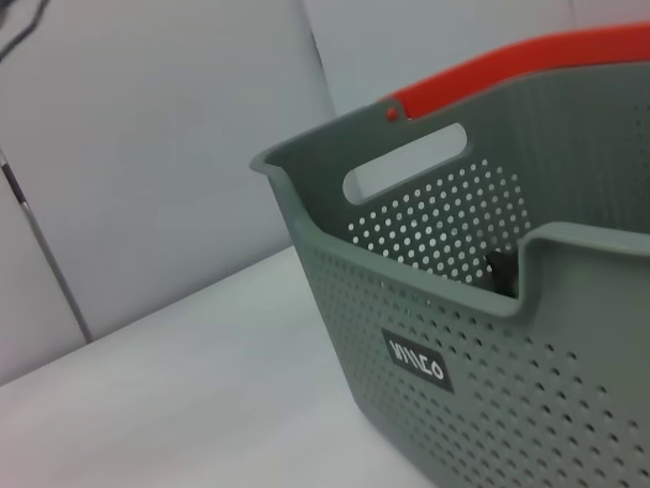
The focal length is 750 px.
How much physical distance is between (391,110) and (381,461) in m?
0.244

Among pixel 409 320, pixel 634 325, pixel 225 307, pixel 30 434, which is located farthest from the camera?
pixel 225 307

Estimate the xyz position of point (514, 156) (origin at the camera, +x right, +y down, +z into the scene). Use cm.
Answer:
(14.7, -6.8, 58.1)

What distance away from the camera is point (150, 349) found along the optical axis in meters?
0.777

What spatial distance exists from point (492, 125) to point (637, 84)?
10.8cm

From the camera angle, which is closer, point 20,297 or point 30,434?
point 30,434

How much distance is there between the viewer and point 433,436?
0.399m

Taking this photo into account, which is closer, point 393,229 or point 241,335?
point 393,229

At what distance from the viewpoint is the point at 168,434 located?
0.609 meters

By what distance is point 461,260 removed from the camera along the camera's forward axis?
1.909 feet

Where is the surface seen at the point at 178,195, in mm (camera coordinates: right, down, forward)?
(-170, -56, 868)

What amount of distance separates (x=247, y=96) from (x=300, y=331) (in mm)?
317

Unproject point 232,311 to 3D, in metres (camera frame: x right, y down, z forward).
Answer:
(-0.098, 0.072, 0.796)

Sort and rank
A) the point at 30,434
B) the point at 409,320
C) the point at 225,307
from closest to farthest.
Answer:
the point at 409,320, the point at 30,434, the point at 225,307

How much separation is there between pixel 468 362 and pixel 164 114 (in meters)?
0.599

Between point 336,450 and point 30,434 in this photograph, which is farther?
point 30,434

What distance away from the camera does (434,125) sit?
55.6 centimetres

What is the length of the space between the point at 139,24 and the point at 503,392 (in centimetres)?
63.7

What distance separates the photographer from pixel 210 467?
54.6cm

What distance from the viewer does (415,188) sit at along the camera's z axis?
0.561 meters

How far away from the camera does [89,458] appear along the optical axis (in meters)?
0.614

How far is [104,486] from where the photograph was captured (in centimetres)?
57.0

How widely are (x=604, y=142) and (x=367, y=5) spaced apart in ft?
1.073
